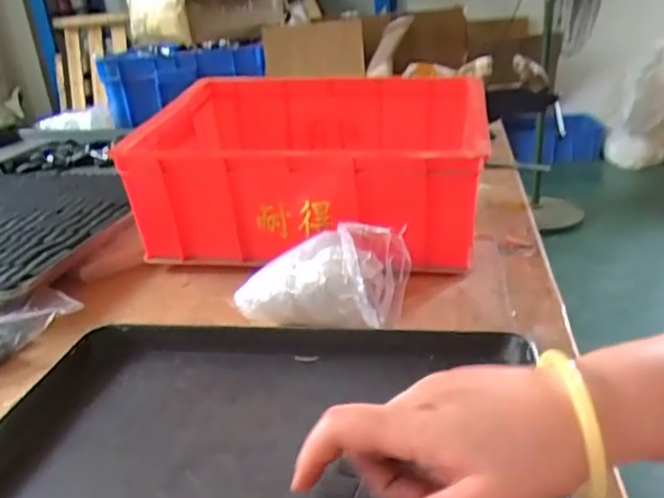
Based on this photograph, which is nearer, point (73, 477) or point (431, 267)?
point (73, 477)

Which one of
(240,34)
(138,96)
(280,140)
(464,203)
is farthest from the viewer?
(240,34)

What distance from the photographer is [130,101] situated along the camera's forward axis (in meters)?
1.439

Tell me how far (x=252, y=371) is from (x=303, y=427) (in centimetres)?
9.5

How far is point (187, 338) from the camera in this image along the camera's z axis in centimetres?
54.1

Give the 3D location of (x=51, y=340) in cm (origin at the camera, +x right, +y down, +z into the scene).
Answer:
(-27.1, 8.8, 58.0)

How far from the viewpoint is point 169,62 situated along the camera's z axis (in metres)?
1.356

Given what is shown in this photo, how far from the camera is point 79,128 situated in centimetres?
142.5

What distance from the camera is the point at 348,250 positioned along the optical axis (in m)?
0.506

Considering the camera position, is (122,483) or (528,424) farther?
(122,483)

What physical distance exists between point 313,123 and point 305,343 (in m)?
0.434

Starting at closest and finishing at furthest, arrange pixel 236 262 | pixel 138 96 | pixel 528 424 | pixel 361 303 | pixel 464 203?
pixel 528 424 → pixel 361 303 → pixel 464 203 → pixel 236 262 → pixel 138 96

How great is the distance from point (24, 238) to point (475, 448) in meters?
0.667

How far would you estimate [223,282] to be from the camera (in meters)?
0.662

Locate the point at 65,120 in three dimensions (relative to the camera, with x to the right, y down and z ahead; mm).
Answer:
(-636, -306, 1437)

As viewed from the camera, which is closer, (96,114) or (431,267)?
(431,267)

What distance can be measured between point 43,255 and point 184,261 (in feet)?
0.534

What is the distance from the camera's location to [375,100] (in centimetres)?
84.6

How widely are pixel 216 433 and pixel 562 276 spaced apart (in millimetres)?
1963

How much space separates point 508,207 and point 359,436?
673 millimetres

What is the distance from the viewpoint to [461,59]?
68.99 inches

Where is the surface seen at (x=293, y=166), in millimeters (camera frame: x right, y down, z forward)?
(-39, -84, 610)

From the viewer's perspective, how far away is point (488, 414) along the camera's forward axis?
251mm
